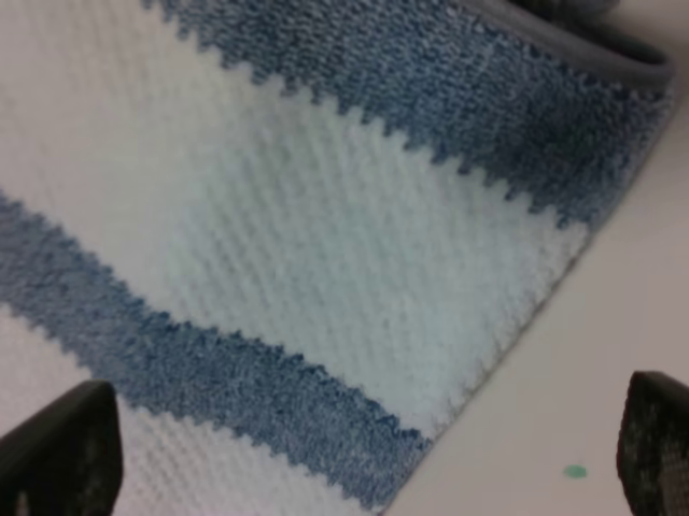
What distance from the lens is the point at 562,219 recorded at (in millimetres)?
193

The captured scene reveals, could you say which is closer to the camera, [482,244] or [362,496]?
[482,244]

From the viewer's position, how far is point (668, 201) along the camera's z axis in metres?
0.20

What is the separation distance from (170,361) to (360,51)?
0.425ft

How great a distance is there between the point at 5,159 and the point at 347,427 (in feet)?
0.50

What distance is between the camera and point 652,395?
11.5cm

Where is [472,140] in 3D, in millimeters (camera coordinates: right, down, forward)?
(36, -34, 189)

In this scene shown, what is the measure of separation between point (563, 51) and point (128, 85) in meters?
0.12

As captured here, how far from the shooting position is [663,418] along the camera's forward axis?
0.11 meters

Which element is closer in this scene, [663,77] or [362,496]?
[663,77]

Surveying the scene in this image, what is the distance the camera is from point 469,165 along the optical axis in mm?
193

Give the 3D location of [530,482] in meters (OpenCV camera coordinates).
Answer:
(0.072, 0.088, 0.261)

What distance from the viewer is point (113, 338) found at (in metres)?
0.24

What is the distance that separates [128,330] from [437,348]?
0.11 meters

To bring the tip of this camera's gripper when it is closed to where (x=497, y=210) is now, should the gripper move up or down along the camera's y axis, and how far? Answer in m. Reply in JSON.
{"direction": "up", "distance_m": 0.044}

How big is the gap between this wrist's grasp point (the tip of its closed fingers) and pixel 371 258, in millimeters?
97

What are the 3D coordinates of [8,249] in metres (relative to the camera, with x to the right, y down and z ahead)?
(-0.122, -0.003, 0.238)

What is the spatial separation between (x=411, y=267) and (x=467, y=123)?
4.9cm

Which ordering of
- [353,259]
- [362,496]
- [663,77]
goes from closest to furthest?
[663,77], [353,259], [362,496]

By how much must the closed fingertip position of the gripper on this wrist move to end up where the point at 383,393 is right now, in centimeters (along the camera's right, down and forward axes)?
(1.1, 1.8, 11.4)

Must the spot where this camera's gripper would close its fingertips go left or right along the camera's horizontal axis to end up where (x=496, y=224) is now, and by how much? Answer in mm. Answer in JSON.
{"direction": "right", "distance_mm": 43}

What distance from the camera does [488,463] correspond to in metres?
0.26

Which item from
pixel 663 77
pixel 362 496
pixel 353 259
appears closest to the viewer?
pixel 663 77

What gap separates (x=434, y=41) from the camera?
0.582ft

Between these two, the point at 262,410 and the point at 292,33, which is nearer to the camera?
the point at 292,33

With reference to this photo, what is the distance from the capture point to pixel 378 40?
0.18 metres

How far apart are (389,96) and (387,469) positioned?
139 mm
